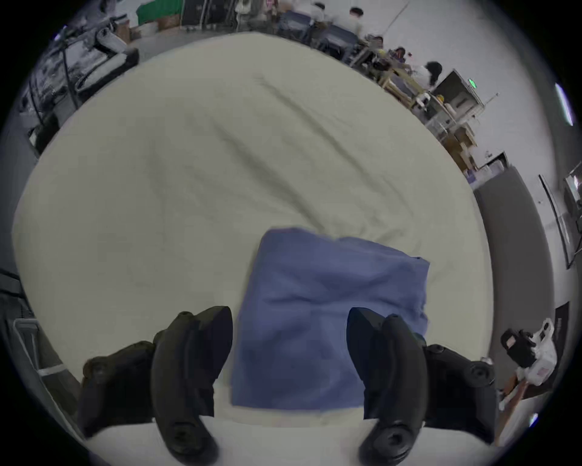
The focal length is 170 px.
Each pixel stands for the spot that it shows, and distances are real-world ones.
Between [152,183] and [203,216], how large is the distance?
8.0 centimetres

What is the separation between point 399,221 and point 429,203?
0.186 meters

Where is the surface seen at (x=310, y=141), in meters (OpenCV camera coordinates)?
(0.031, -0.148, 0.250)

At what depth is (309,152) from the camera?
0.240 metres

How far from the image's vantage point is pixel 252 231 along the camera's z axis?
184 mm

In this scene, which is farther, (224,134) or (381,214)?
(381,214)

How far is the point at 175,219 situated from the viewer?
16.0 cm

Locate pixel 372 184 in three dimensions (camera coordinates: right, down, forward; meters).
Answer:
(0.141, -0.086, 0.270)

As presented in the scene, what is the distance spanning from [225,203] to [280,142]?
0.405ft

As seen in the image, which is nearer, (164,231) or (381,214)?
(164,231)

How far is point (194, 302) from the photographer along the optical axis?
0.142m

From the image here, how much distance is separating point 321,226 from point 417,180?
1.152 feet

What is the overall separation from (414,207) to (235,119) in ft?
1.227

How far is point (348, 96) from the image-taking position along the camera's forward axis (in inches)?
15.49

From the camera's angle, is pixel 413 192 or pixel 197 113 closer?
pixel 197 113

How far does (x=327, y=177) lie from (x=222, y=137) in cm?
15.7

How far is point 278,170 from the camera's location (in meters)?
0.209

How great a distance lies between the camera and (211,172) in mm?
177

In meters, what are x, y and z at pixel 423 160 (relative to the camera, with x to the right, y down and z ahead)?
(0.454, -0.249, 0.440)

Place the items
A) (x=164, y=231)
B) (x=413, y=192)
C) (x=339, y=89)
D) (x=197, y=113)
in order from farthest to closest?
(x=339, y=89) → (x=413, y=192) → (x=197, y=113) → (x=164, y=231)

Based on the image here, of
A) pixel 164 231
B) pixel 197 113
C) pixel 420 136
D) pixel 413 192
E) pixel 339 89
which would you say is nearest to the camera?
pixel 164 231

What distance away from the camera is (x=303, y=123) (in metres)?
0.261

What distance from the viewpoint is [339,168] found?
0.252 metres
